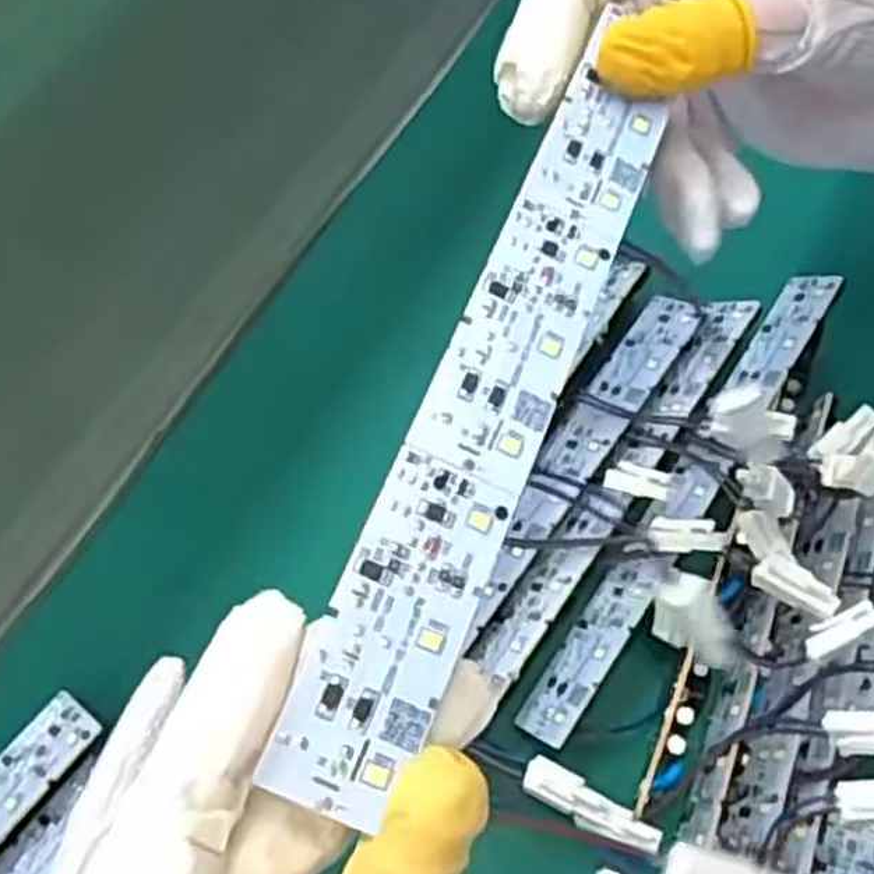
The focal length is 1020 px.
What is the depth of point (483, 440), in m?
0.20
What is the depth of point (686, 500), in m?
0.35
